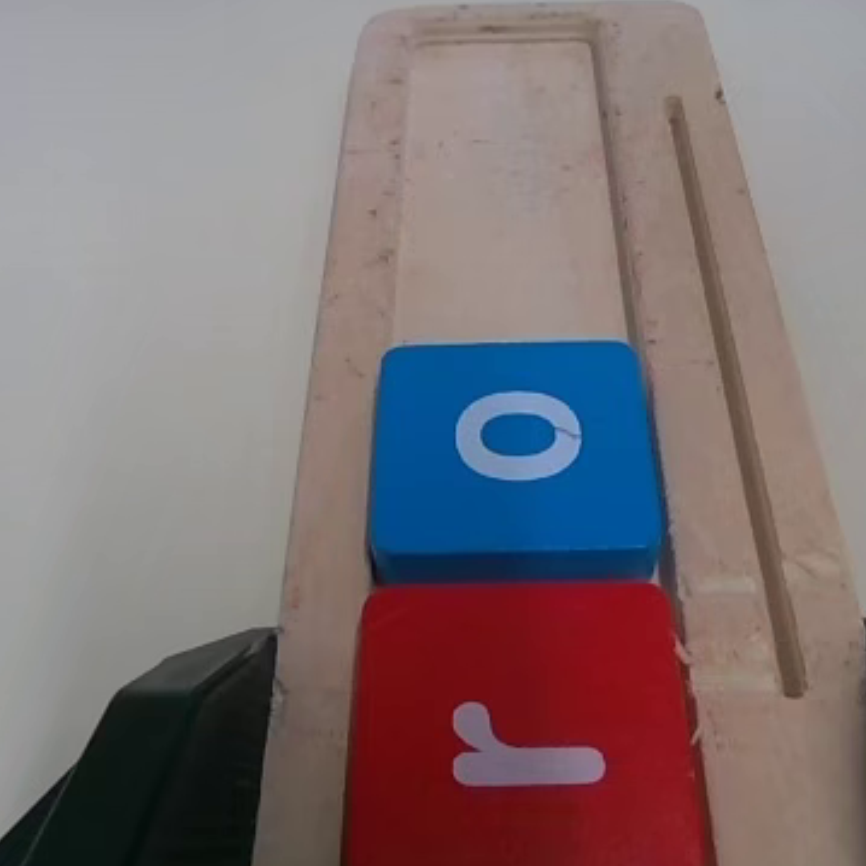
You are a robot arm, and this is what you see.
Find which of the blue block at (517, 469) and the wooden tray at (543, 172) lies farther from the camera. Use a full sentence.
Measured from the camera, the farther of the blue block at (517, 469) and the wooden tray at (543, 172) is the wooden tray.
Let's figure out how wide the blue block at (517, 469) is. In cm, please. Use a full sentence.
The estimated width of the blue block at (517, 469) is 3.2 cm.
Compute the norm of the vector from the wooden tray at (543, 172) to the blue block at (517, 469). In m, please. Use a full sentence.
Between the wooden tray at (543, 172) and the blue block at (517, 469), the distance is 0.065 m.
